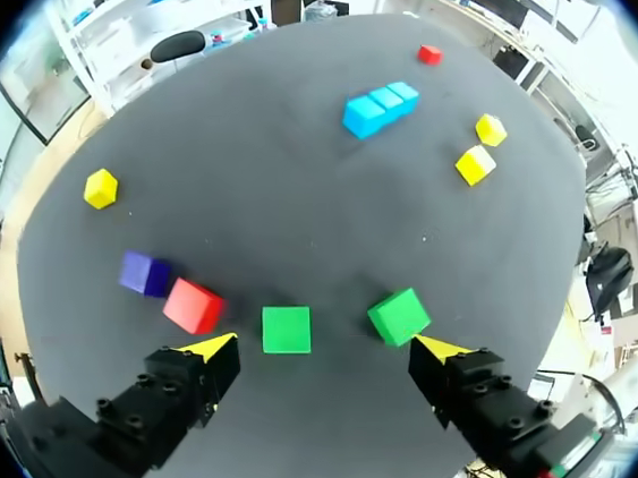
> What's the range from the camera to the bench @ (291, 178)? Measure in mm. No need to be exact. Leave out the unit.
210
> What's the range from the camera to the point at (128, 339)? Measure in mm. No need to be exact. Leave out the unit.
148
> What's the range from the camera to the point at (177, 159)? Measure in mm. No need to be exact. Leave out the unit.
213
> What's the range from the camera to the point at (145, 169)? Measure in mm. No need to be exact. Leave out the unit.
208
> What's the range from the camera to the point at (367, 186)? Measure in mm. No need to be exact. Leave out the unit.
211
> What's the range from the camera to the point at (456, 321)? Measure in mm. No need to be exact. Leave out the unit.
173
